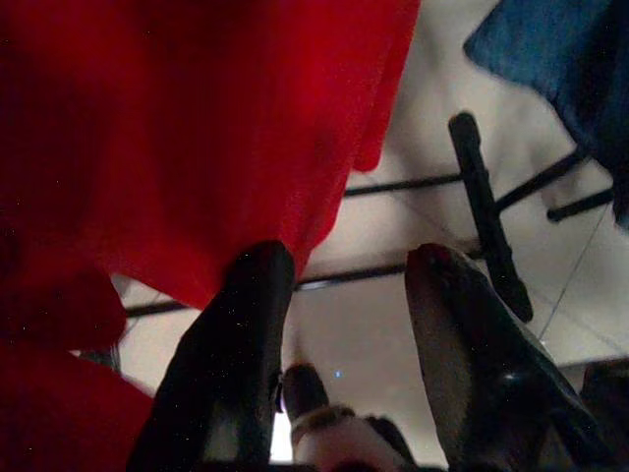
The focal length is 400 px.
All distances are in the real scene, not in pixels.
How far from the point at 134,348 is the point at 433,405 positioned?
613 mm

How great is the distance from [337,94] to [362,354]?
560mm

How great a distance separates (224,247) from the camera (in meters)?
0.095

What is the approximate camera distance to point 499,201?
629 mm

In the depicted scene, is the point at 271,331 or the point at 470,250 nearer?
the point at 271,331

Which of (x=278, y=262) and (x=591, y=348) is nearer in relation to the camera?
(x=278, y=262)

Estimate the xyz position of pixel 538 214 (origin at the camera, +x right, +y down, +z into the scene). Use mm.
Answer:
(378, -36, 691)

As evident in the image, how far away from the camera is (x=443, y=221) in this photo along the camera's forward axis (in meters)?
0.678

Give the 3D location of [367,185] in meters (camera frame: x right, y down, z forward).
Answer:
(0.081, -0.085, 0.679)

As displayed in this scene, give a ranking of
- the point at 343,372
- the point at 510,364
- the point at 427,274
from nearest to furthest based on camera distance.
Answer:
1. the point at 510,364
2. the point at 427,274
3. the point at 343,372

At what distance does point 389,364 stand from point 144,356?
0.370 meters

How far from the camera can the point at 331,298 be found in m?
0.638

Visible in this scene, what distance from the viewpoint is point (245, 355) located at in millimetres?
63

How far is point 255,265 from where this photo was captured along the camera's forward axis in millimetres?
86

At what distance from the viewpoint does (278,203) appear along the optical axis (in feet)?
0.343

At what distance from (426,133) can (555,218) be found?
264 millimetres

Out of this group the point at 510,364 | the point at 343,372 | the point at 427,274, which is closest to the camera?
the point at 510,364

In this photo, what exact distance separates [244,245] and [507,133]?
0.747m

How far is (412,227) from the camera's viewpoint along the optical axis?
0.671 m

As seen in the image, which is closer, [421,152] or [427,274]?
[427,274]

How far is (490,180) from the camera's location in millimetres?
700

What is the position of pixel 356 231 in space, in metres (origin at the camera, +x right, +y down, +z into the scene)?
(0.061, -0.007, 0.663)
